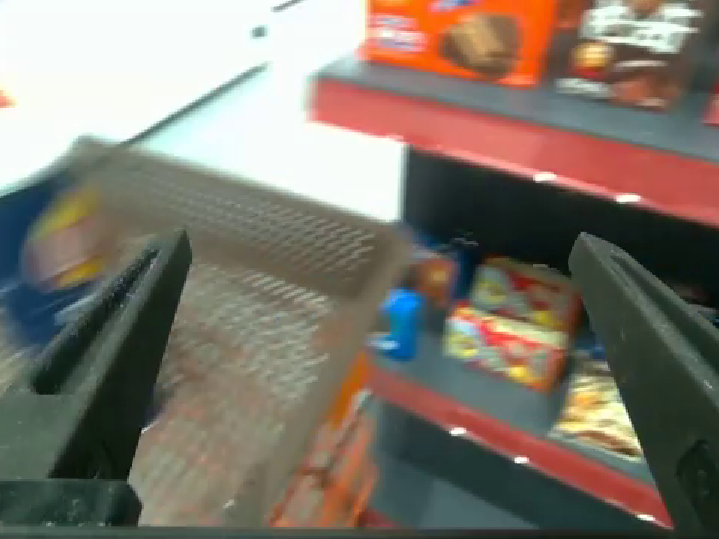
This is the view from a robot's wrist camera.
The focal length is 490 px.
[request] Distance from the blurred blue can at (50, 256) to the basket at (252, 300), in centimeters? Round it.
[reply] Straight line: 21 centimeters.
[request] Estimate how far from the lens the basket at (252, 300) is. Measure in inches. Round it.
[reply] Maybe 17 inches.
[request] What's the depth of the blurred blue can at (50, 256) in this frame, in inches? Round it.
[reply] Estimated at 9 inches.
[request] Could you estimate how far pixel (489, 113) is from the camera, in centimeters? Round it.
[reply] It's roughly 41 centimeters from the lens.
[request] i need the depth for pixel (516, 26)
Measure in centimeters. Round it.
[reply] Around 41 centimeters.
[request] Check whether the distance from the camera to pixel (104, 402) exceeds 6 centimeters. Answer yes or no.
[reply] yes
